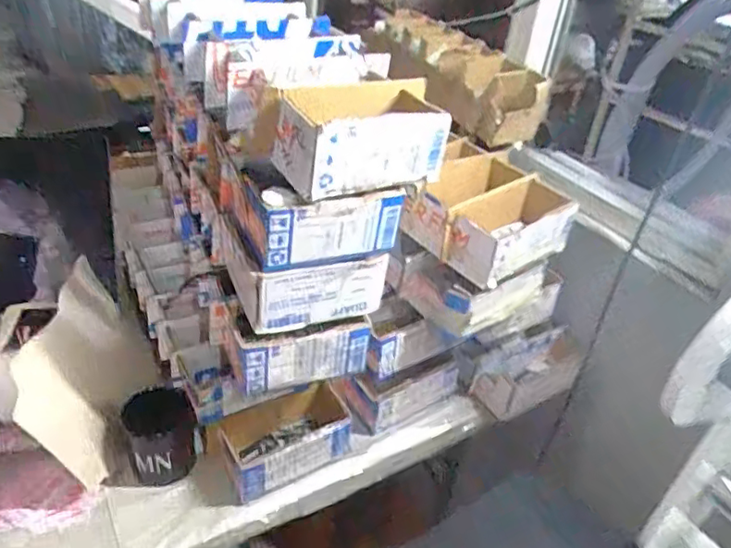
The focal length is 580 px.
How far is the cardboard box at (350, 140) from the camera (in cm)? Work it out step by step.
Opposite edges: (273, 145), (450, 130)
Actual size ≈ 18.1 cm
Apparent size = √((450 - 273)² + (145 - 130)²) = 178 px
Distance = focal length · actual size / apparent size = 580 · 18.1 / 178 = 59.0 cm
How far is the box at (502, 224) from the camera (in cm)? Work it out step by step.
Opposite edges: (445, 262), (568, 197)
Actual size ≈ 18.3 cm
Apparent size = √((568 - 445)² + (262 - 197)²) = 139 px
Distance = focal length · actual size / apparent size = 580 · 18.3 / 139 = 76.4 cm
